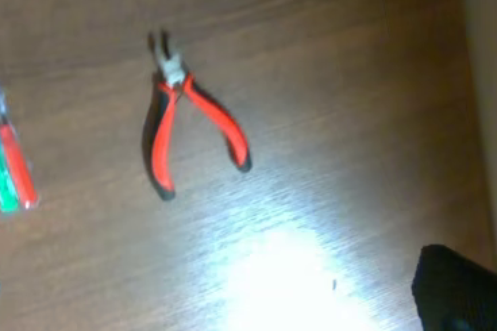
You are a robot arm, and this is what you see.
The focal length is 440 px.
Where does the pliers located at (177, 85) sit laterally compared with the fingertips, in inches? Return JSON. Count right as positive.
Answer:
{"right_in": -0.7}
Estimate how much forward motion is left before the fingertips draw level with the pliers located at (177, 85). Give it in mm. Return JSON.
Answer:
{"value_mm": 205}
